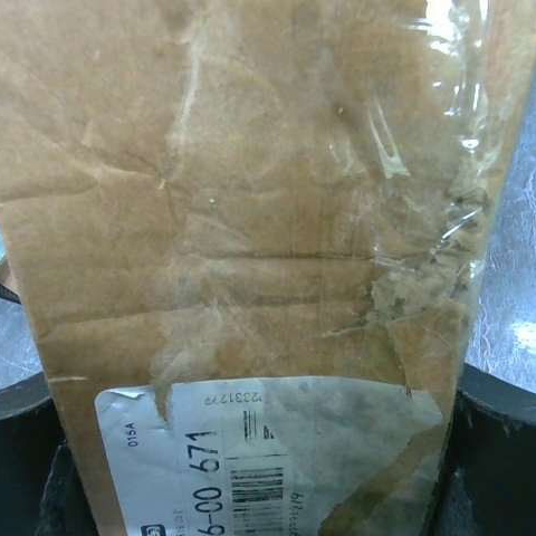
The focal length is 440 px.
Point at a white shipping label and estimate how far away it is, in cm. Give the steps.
Position in the image: (258, 457)
Edges: (109, 463), (399, 452)
Size in pixels = √((399 − 109)² + (463 − 452)²) = 290 px
Actual size ≈ 5.3 cm
Distance = focal length × actual size ÷ size in pixels = 440 × 5.3 ÷ 290 = 8.0 cm
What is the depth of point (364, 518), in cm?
8.6
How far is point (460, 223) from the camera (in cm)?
6.7
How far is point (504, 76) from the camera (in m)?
0.060
